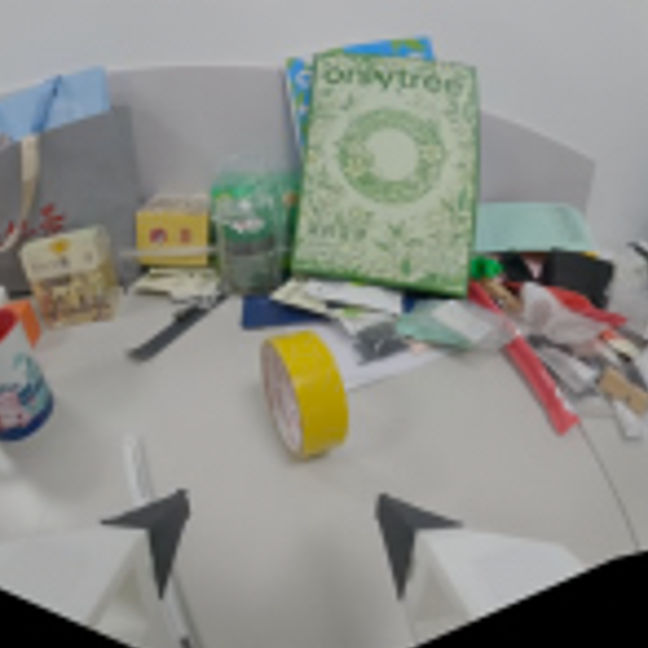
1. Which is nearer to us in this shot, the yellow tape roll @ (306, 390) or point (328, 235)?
the yellow tape roll @ (306, 390)
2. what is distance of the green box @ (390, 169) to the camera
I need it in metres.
around 0.410 metres
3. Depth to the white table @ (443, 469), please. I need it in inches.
around 10.3 inches
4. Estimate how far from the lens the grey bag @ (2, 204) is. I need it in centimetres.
around 33.0 centimetres
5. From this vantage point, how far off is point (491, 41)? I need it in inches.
around 17.6 inches
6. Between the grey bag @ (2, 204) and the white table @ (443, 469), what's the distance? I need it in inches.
around 21.5 inches
